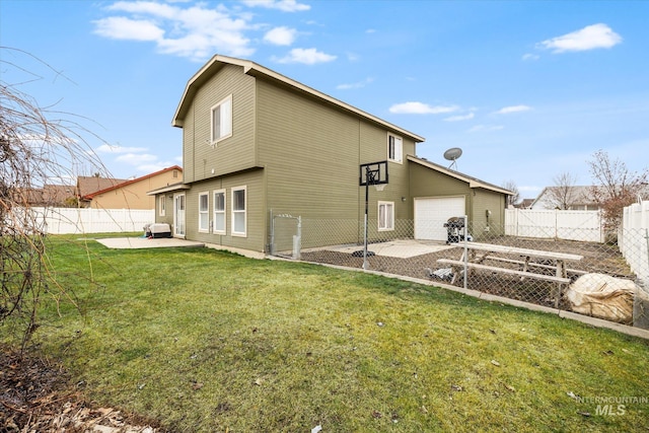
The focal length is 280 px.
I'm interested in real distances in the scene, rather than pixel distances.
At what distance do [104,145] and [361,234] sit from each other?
11.1m

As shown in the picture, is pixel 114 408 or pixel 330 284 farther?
pixel 330 284

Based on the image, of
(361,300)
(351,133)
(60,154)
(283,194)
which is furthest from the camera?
(351,133)

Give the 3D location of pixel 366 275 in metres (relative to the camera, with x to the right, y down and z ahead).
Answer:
(0.90, 1.26, 6.00)

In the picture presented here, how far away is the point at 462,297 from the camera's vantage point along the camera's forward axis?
14.8 ft

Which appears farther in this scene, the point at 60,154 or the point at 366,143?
the point at 366,143

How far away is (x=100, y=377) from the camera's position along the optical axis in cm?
241

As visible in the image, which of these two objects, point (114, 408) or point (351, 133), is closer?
point (114, 408)

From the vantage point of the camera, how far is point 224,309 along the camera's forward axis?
3973 mm

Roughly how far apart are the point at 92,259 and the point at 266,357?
7798mm

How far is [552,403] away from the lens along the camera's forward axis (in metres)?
2.13

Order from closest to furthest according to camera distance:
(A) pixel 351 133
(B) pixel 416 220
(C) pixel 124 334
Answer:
(C) pixel 124 334 < (A) pixel 351 133 < (B) pixel 416 220

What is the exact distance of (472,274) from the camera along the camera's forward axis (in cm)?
612

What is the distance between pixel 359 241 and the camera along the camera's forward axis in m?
12.4

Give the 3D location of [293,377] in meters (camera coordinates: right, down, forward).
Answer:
(-0.27, 1.39, 2.41)

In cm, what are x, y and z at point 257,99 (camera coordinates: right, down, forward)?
(-216, -373, 897)

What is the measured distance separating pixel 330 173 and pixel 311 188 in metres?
1.16

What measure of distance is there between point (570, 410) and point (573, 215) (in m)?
18.4

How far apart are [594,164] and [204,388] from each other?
21.7m

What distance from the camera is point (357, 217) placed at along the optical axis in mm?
12531

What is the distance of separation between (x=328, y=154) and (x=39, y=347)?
9.71m

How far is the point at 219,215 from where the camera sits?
11742 millimetres

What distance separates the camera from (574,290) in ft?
13.0
